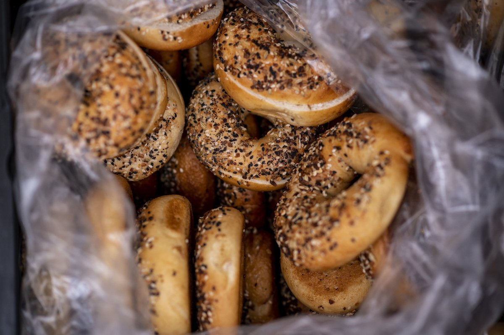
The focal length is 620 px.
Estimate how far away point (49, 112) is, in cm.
38.8
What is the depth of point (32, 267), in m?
0.401
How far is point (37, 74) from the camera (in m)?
0.389
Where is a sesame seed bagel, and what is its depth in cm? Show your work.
Location: (337, 204)
Edges: (295, 263), (390, 124)
Apparent size = sqrt((390 - 295)^2 + (263 - 124)^2) = 168 px
Actual size ≈ 11.0 cm
Distance from the camera = focal length * actual size / apparent size = 620 * 11.0 / 168 = 40.6 cm
